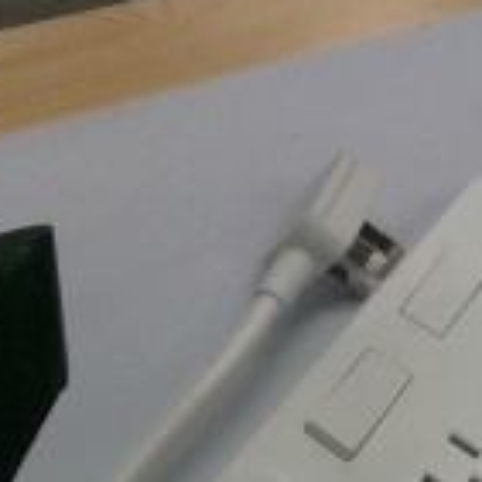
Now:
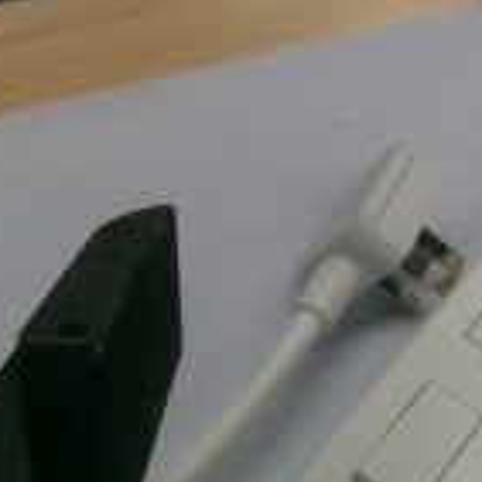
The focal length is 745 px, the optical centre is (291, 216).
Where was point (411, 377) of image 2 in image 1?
[354, 346]
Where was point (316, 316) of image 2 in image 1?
[274, 299]
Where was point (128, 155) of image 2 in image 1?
[111, 168]
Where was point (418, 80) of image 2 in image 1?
[367, 94]
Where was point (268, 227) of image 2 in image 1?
[235, 227]
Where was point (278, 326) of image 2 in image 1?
[245, 311]
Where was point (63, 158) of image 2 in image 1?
[53, 173]
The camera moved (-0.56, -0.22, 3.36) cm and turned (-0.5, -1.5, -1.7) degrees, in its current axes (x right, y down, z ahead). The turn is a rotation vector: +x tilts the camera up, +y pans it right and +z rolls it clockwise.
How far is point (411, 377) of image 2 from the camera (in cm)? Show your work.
Same point in image 1: (354, 346)
Lens distortion: small
Without the rotation = (354, 346) rotated by (0.5, 1.5, 1.7) degrees = (370, 342)
Shift in x = 370 − 411 = -41 px
Pixels from centre = 370 − 291 = 79 px
Depth = (focal length × move right − pixels from centre × move ahead) / shift = (745 × (-0.56) − 79 × 3.36) / (-41) = (-417.2 − 265.44) / (-41) = -682.64 / (-41) = 16.6 cm
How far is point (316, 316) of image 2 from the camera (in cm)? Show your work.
Same point in image 1: (274, 299)
Lens distortion: small
Without the rotation = (274, 299) rotated by (0.5, 1.5, 1.7) degrees = (291, 292)
Shift in x = 291 − 316 = -25 px
Pixels from centre = 291 − 291 = 0 px
Depth = (focal length × move right − pixels from centre × move ahead) / shift = (745 × (-0.56) − 0 × 3.36) / (-25) = (-417.2 − 0) / (-25) = -417.2 / (-25) = 16.7 cm
